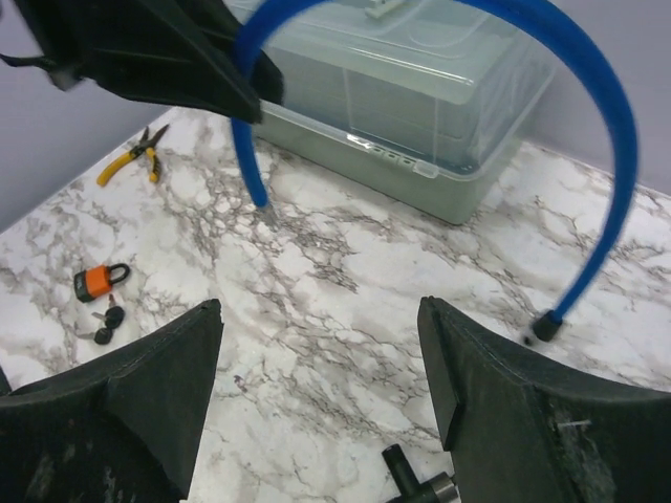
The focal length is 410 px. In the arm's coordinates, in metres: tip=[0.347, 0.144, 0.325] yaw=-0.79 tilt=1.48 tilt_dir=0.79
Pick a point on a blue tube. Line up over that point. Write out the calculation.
Blue tube: pixel (539, 18)
Going straight down, the gripper lands at: (384, 448)
Offset right in the image ≈ 0.091 m
Offset up in the image ≈ 0.092 m
Image right, in the arm's axes = (cos(yaw), sin(yaw)) = (cos(-0.79), sin(-0.79)) = (0.704, -0.710)
Image up, in the arm's axes = (-sin(yaw), cos(yaw)) = (0.710, 0.704)
Move = offset right · image right + offset up · image up = 0.091 · (0.704, -0.710) + 0.092 · (0.710, 0.704) = (0.129, 0.000) m
Goal = tip + move = (0.347, 0.144) + (0.129, 0.000) = (0.476, 0.144) m
Distance to move = √(0.129² + 0.000²) = 0.129 m
Lined up before moving (within 0.02 m)? 0.129 ≥ 0.02, so no
